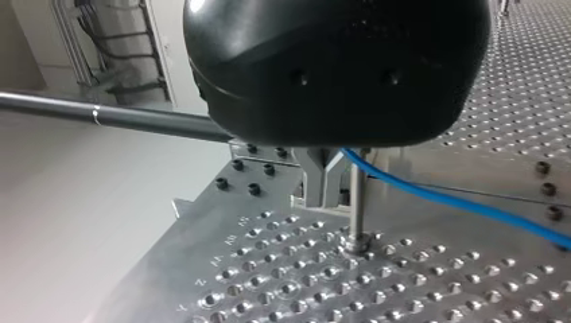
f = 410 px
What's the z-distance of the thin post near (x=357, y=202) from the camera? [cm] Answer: 24.9 cm
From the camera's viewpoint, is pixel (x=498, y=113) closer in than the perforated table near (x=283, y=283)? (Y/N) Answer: N
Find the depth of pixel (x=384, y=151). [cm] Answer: 36.6 cm
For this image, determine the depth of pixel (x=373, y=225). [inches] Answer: 11.2 in
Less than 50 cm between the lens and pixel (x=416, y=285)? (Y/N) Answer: Y
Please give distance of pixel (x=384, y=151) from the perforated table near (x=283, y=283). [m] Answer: 0.172 m
